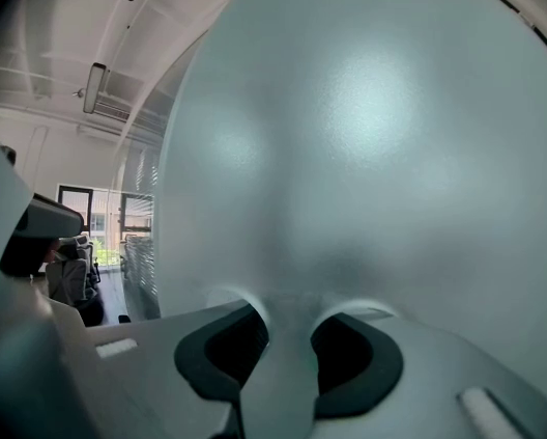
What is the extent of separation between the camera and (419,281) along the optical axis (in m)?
0.141

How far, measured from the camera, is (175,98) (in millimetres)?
557

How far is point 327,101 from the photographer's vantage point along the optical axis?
0.715 ft

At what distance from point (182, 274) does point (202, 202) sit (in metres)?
0.207

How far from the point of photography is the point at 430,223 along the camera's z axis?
0.456 ft

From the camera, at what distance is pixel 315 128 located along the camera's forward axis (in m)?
0.227

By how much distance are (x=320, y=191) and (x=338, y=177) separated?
0.032 metres

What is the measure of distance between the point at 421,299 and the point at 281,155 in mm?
303

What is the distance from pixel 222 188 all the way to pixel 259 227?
0.127 meters

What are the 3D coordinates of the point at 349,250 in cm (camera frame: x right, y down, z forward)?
(10.3, 4.3, 19.4)

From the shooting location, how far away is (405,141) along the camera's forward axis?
156mm

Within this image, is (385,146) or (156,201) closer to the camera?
(385,146)

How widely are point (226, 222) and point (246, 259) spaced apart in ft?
0.279

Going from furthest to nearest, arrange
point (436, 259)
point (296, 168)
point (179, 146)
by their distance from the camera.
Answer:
point (179, 146) → point (296, 168) → point (436, 259)

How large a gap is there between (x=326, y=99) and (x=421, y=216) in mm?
237

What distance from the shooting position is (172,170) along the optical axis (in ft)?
1.488

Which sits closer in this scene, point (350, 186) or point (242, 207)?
point (350, 186)

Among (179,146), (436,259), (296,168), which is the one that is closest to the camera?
(436,259)

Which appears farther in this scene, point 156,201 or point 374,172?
point 156,201

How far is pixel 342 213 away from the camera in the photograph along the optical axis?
202 millimetres

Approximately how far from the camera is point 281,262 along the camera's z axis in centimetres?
24.6

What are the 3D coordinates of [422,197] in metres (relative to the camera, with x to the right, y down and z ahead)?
(0.187, -0.029, 0.145)

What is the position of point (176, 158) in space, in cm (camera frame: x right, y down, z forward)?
(-31.1, -19.2, 44.9)
